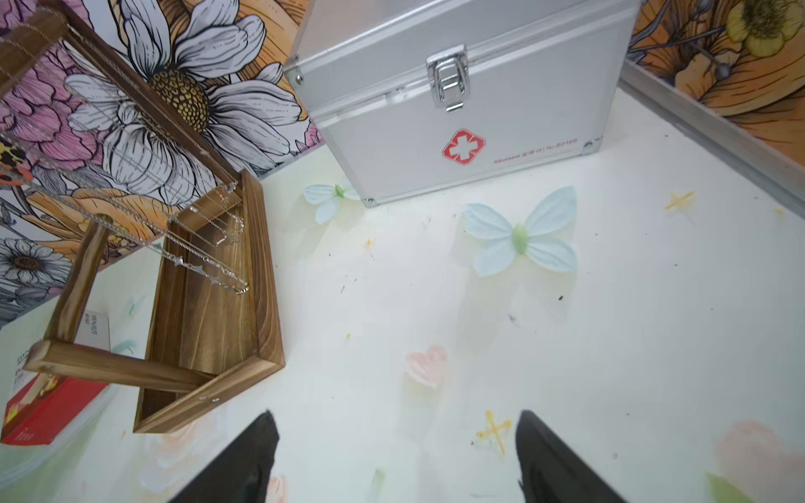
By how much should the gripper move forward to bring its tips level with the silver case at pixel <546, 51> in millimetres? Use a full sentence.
Along the gripper's pointing direction, the silver case at pixel <546, 51> lies ahead of the fingertips by 186 mm.
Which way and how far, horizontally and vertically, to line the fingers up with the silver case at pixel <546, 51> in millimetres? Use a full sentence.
Pointing the fingers straight at the silver case at pixel <546, 51> calls for a shift of 108 mm to the right and 125 mm up.
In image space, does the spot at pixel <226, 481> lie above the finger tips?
No.
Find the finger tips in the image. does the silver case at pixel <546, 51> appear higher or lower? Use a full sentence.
In the image, the silver case at pixel <546, 51> appears higher than the finger tips.
